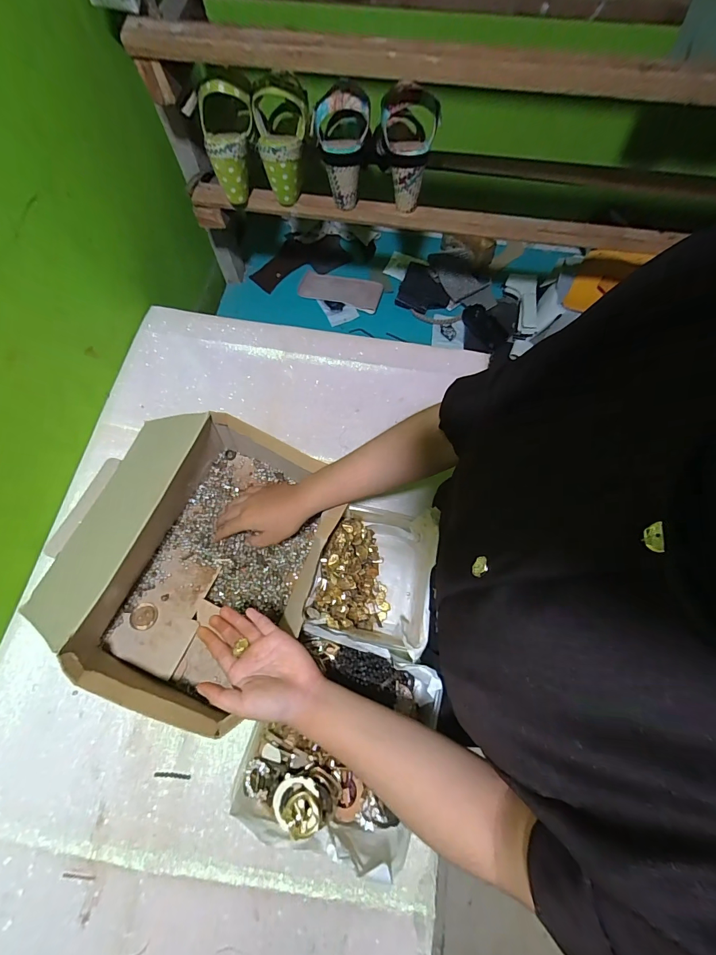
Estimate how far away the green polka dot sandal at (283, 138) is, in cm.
59.3
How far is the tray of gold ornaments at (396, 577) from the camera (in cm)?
52.5
